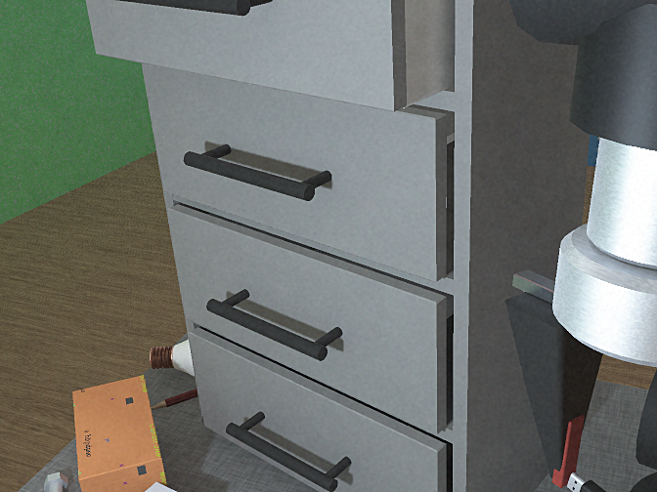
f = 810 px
The surface at column 503, row 5 has a depth from the camera of 18.7 inches.
The camera is separated from the surface at column 270, row 68 by 19.8 inches.
From the viewpoint of this photo, the box seen at column 116, row 437 is 28.2 inches away.
As the crow flies, the box seen at column 116, row 437 to the surface at column 581, row 181 is 17.7 inches.
Measured in 3D, the distance from the surface at column 175, row 332 to the surface at column 308, row 487 is 80.4 inches.
From the viewpoint of this photo, the surface at column 581, row 181 is 24.9 inches away.
The surface at column 308, row 487 appears at a camera distance of 29.7 inches.
When the surface at column 459, row 460 and the surface at column 175, row 332 are compared by camera distance, the farther is the surface at column 175, row 332.
